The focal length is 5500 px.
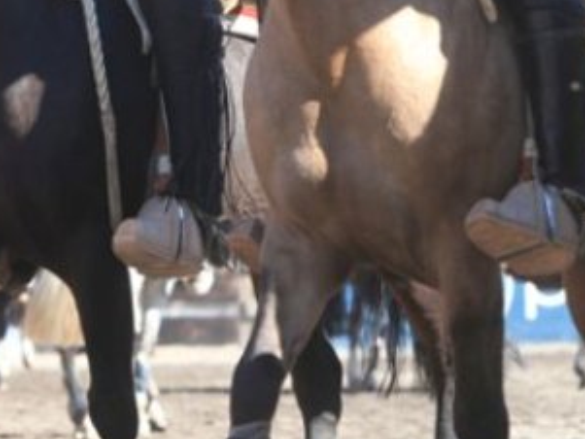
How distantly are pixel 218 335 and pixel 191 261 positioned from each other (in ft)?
204

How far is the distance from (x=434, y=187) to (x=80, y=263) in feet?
5.61

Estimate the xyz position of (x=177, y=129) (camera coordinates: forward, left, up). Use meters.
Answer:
(17.55, 0.37, 0.29)

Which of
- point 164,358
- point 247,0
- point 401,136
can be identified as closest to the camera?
point 401,136

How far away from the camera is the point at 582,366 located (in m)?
47.1

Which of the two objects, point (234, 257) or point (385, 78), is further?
point (234, 257)

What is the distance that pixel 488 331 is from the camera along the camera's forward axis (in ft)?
53.1

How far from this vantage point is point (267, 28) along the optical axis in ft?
54.5

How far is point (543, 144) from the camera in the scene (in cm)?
1643

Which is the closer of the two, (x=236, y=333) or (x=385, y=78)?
(x=385, y=78)

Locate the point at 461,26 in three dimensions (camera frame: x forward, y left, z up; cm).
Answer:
(1646, -51, 58)

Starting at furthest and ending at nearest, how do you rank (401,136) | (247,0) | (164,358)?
(164,358) → (247,0) → (401,136)

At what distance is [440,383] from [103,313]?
3564 millimetres

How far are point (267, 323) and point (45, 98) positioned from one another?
134 centimetres

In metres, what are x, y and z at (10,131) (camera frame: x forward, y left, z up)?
(17.10, 0.87, 0.27)

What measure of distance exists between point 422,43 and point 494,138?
1.29 feet

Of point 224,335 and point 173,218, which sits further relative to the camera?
point 224,335

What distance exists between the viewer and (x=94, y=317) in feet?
57.0

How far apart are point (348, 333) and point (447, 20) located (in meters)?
7.92

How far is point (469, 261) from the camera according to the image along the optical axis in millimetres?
16073

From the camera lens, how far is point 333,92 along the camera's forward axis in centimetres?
1609

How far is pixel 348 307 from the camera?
24.4m

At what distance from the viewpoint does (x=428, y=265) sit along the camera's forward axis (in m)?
16.2
